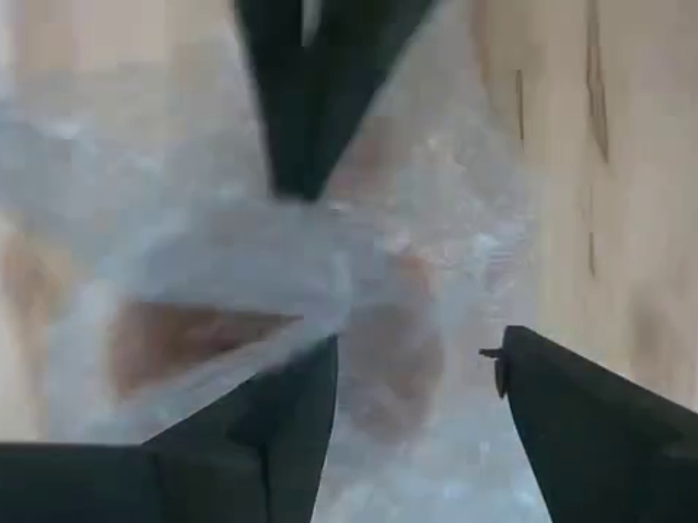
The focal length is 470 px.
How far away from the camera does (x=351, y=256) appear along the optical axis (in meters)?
0.227

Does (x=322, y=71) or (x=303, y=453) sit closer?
(x=303, y=453)

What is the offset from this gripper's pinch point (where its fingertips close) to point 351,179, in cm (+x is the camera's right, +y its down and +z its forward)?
(-1.5, -5.8, 11.5)

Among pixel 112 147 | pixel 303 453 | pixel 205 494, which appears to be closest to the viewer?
pixel 205 494

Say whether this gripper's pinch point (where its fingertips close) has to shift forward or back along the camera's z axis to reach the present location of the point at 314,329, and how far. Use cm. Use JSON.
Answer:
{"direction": "forward", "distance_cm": 12.1}

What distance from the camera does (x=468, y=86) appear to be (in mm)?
222

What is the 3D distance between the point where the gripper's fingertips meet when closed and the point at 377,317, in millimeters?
122

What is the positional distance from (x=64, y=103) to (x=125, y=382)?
12.8 cm

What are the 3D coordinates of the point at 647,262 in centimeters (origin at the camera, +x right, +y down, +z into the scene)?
(15.6, 0.0, 23.7)

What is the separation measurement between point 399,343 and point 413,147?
9.5 cm

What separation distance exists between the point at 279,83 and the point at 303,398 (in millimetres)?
67

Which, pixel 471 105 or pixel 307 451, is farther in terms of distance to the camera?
pixel 471 105

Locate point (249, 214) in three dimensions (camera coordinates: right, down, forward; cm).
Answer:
(-4.6, -2.2, 22.1)

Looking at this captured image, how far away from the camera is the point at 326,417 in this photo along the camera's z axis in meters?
0.089

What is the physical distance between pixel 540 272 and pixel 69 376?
232mm

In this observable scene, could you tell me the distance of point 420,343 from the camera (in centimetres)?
23.3

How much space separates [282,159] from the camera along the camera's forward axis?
0.115 metres

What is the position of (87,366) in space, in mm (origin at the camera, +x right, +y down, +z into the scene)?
(-121, 49, 225)

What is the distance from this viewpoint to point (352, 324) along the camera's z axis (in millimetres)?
230

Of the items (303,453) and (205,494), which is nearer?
(205,494)

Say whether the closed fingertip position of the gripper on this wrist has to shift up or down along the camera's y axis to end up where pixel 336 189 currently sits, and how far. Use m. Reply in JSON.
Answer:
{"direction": "up", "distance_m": 0.053}

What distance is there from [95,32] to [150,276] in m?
0.109

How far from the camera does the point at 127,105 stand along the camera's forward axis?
213 mm

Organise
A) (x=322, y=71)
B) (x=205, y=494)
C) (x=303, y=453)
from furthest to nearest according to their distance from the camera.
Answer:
(x=322, y=71) → (x=303, y=453) → (x=205, y=494)

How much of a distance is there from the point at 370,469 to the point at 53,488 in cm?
22.2

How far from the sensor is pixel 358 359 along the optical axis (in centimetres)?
23.1

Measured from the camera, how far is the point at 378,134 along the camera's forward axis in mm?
222
